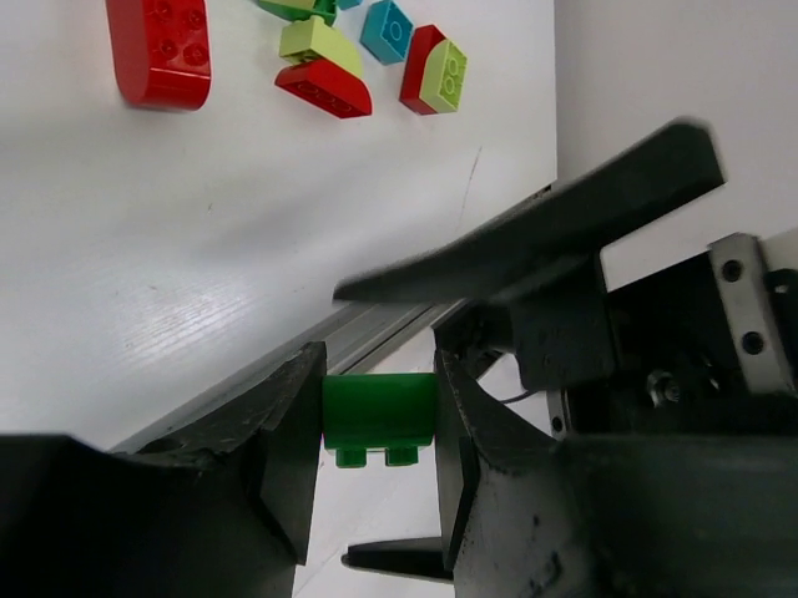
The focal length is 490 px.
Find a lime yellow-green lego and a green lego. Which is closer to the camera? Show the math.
Lime yellow-green lego: pixel (308, 40), depth ≈ 30.0 cm
Green lego: pixel (378, 411), depth ≈ 13.4 cm
Compare the depths: 13.4 < 30.0
Closer: green lego
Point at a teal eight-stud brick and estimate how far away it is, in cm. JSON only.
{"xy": [387, 36], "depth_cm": 36.7}
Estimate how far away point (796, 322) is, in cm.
12.5
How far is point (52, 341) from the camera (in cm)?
24.1
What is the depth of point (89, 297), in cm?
25.1
